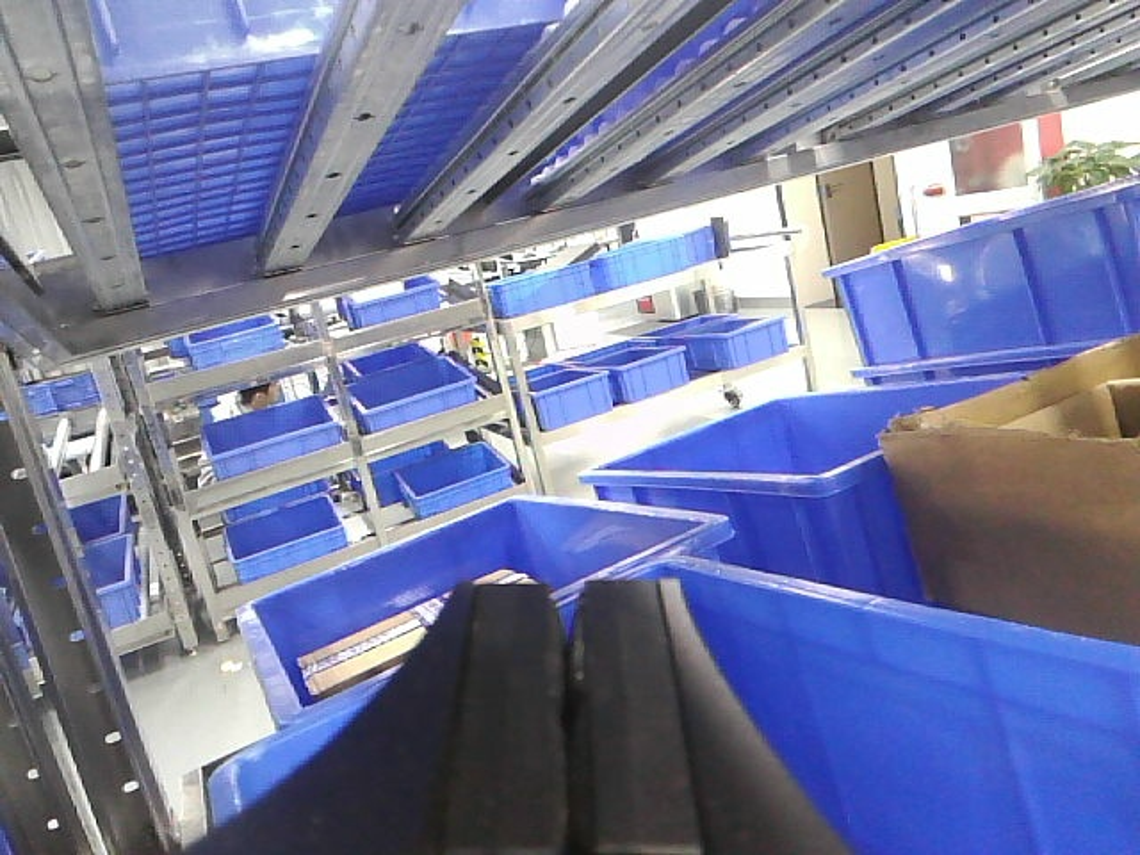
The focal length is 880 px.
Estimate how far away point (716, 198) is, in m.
1.132
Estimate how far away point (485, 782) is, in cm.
7.4
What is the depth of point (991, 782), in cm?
38.2
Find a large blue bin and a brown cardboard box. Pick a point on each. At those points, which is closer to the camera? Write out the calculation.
Large blue bin: at (1042, 275), depth ≈ 100.0 cm
Brown cardboard box: at (1019, 476), depth ≈ 58.8 cm
Depths: 58.8 < 100.0
Answer: brown cardboard box
